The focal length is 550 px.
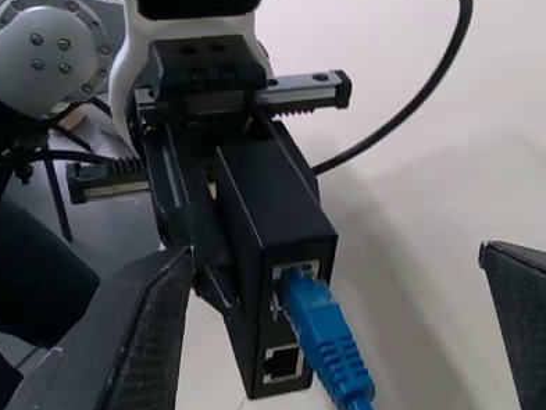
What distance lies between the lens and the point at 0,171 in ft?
0.966

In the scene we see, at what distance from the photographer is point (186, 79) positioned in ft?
0.552

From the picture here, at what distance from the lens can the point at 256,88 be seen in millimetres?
179

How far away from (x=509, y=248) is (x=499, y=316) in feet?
0.042

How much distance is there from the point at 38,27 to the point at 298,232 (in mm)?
169

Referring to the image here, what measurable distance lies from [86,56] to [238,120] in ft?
0.337

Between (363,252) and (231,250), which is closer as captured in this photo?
(231,250)

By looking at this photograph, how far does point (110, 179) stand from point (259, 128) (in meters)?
0.057

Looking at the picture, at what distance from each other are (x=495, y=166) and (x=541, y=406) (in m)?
0.241

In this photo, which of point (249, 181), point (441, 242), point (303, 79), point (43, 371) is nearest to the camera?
point (43, 371)

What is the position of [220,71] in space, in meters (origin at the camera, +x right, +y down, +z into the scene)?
(-0.017, -0.042, 0.174)

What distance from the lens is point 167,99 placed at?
0.168 m

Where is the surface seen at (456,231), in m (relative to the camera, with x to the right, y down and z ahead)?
(0.093, 0.013, 0.276)

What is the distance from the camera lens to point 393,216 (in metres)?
0.299

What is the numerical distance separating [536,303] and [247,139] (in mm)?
111

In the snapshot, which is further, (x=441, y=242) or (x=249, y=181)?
(x=441, y=242)

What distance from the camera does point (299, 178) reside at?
0.147 meters

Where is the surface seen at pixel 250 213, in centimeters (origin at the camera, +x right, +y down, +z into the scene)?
(-0.5, 0.2, 13.4)

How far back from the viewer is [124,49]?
7.16 inches

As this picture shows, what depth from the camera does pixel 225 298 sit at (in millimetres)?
142

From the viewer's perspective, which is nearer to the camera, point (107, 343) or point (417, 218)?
point (107, 343)

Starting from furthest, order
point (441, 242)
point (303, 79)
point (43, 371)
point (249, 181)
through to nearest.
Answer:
1. point (441, 242)
2. point (303, 79)
3. point (249, 181)
4. point (43, 371)

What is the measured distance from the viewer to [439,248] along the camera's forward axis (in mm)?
272
